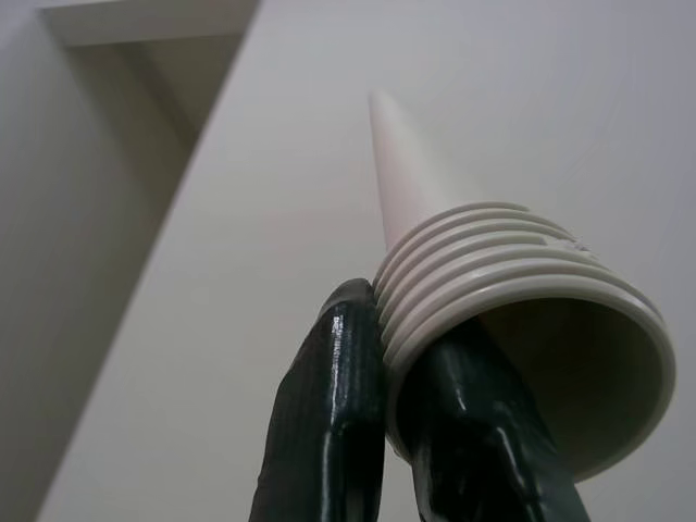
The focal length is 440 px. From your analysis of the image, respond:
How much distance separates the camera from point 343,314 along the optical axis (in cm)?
7.0

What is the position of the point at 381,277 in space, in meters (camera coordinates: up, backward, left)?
(-0.004, -0.086, -0.007)

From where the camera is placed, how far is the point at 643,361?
0.07 metres

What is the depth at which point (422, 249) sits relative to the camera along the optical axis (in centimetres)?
7.7

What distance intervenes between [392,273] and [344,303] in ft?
0.05

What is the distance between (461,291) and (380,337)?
0.01 m

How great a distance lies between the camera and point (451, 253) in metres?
0.07

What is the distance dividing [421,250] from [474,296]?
0.055 ft

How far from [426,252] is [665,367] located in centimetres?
4.0

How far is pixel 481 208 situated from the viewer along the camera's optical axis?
8.2 cm

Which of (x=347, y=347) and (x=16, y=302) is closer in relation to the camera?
(x=347, y=347)

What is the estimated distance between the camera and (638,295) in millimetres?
65

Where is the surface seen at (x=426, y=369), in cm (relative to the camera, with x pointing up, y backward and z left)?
(-1.6, -6.3, -1.1)

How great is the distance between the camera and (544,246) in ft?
0.23

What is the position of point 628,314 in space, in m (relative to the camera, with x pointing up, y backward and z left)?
(-0.009, -0.066, -0.042)

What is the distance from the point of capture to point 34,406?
799mm

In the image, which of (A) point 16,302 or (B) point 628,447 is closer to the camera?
(B) point 628,447

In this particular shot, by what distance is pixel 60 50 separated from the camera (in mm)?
921
